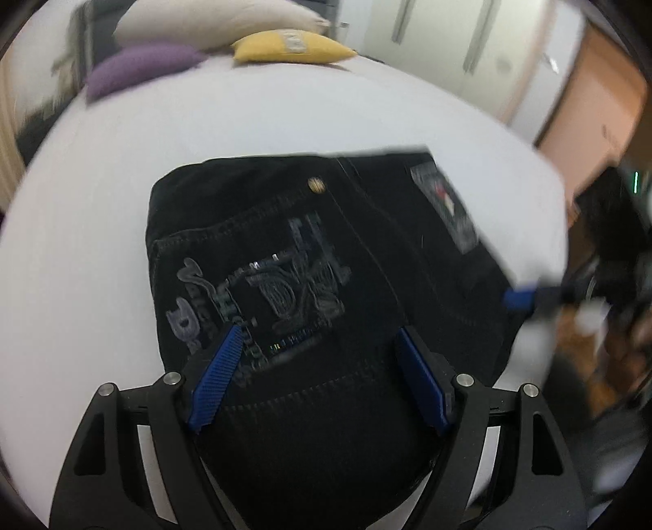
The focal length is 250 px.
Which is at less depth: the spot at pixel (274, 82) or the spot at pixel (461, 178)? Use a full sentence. Measured from the camera, the closer of the spot at pixel (274, 82) and the spot at pixel (461, 178) is the spot at pixel (461, 178).
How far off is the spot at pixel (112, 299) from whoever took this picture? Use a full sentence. The picture puts the spot at pixel (112, 299) at a depth of 12.2 cm.
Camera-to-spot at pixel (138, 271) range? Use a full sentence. The camera is separated from the spot at pixel (138, 271) by 13.8 cm.
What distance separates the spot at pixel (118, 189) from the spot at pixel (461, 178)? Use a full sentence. Taking depth into account, the spot at pixel (118, 189) and the spot at pixel (461, 178) are 41.9 cm apart.
